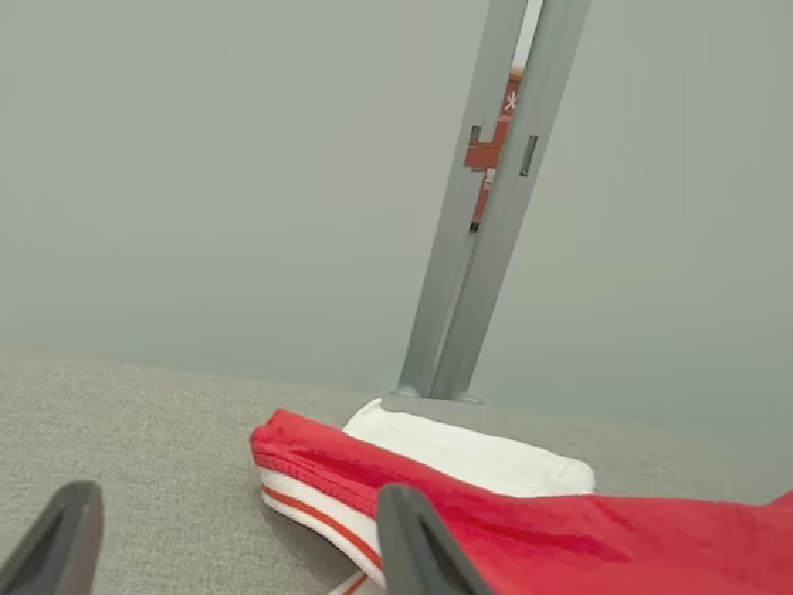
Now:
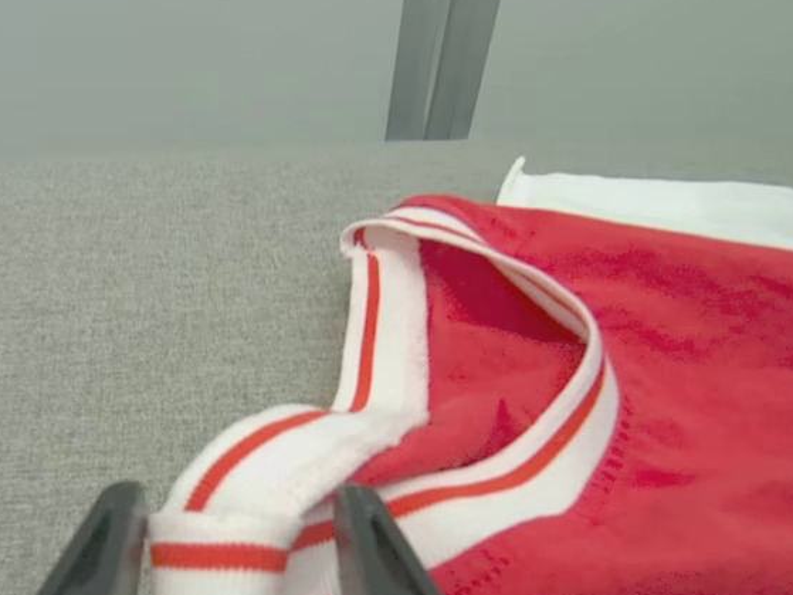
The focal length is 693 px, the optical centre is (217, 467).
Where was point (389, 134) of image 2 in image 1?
[403, 379]
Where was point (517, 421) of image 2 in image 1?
out of view
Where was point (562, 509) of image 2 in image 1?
out of view
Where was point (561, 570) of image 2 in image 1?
out of view
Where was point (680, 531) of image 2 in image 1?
out of view
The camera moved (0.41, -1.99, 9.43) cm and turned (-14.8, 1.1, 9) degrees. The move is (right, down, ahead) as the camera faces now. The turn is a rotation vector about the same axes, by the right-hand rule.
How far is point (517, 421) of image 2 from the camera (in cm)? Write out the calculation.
Match in image 1: out of view, so can't triangulate
Depth by eye ~ 16.3 cm
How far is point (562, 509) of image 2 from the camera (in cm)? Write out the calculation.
Match in image 1: out of view, so can't triangulate
Depth by eye ~ 13.8 cm
